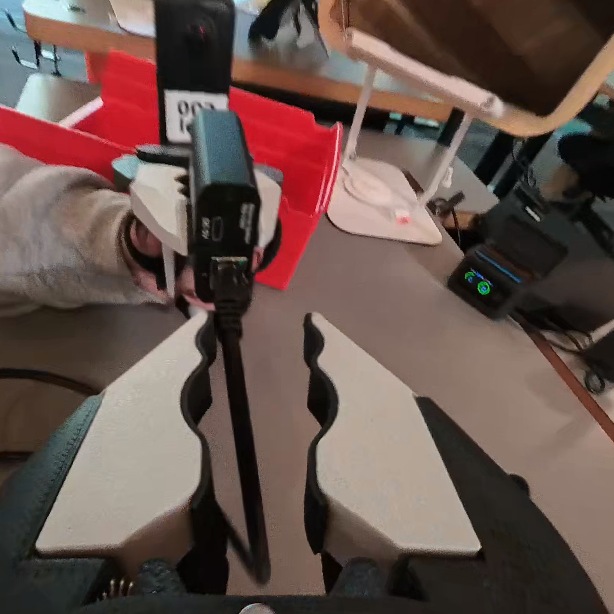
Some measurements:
- Estimate how far from the lens the surface at x=240, y=231 is. In cm, please. Leave out the unit.
= 13.9
- The surface at x=102, y=400: more than 17 cm from the lens or not? Return a boolean.
= False
- I'd like the distance from the camera to the surface at x=527, y=250. In cm, please. Leave out the unit.
= 49.2
- depth of the surface at x=556, y=461
In cm, please. Leave out the unit.
= 35.9
